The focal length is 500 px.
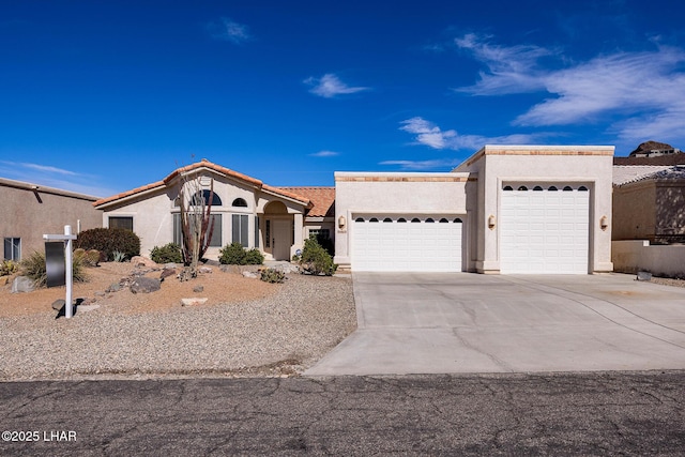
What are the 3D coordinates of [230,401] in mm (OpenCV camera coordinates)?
(-1225, 1899, 5457)

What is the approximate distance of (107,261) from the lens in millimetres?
18766

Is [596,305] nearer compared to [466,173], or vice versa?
[596,305]

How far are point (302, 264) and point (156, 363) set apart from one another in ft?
32.9

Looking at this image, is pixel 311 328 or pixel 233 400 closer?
pixel 233 400

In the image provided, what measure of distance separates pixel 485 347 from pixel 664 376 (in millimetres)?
2435

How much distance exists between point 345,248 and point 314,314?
8.64m

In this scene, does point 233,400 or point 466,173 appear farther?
point 466,173

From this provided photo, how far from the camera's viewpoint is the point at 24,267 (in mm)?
12469

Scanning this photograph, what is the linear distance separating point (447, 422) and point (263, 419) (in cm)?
182

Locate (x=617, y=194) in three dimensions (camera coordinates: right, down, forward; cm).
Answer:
(1190, -149, 2161)

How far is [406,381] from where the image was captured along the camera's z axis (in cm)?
626

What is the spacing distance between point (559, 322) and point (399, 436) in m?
6.35

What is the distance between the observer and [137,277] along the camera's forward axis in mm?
12141

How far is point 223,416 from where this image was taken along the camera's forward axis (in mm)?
5008

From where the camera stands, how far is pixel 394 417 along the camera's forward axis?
16.4 feet

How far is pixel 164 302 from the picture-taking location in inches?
416

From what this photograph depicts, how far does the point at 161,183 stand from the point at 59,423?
59.2 ft

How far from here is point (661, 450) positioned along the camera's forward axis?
4219 millimetres

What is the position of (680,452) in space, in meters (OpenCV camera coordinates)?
(2.84, 1.88, 4.20)

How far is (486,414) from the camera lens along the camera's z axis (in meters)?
5.06

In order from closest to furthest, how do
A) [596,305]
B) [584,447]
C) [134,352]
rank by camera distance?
[584,447] < [134,352] < [596,305]

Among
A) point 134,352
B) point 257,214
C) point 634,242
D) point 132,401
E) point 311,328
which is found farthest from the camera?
point 257,214
